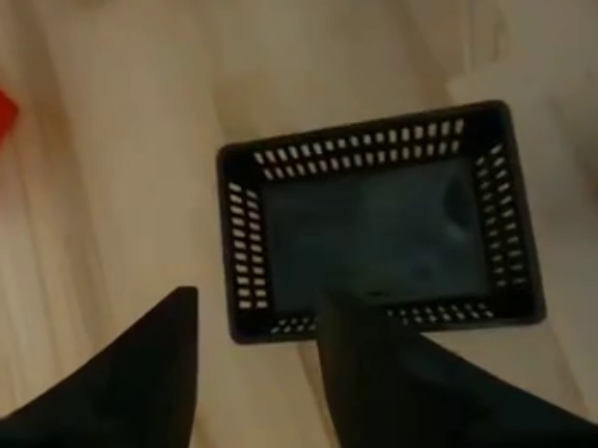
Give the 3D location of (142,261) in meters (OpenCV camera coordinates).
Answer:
(-0.109, 0.026, 0.375)

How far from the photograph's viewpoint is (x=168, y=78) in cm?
39.2

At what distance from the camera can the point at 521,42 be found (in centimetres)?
35.9

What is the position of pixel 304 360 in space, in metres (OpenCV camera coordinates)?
(0.002, 0.085, 0.349)

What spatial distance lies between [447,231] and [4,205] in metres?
0.316

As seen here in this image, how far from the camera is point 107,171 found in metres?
0.389

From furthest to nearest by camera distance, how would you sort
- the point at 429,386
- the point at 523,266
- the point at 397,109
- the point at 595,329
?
1. the point at 397,109
2. the point at 595,329
3. the point at 523,266
4. the point at 429,386

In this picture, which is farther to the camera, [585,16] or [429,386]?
[585,16]

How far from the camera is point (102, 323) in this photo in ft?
1.222

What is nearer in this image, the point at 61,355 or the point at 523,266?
the point at 523,266

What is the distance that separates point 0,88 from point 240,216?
0.795ft

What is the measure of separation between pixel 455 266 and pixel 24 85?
34.0 cm

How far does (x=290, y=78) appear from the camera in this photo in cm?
37.8

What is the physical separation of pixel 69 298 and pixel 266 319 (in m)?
0.151

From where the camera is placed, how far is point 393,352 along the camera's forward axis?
8.0 centimetres

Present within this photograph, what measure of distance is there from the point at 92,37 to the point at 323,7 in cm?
17.5

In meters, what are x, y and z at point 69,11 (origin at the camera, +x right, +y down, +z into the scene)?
(-0.180, -0.168, 0.415)

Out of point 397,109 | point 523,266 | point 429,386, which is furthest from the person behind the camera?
point 397,109

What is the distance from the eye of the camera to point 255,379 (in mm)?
352

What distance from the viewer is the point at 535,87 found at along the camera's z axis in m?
0.353

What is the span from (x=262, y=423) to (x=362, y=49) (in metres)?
0.248

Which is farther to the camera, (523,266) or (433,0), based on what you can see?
(433,0)

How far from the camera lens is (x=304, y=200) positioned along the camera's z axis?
0.362 meters
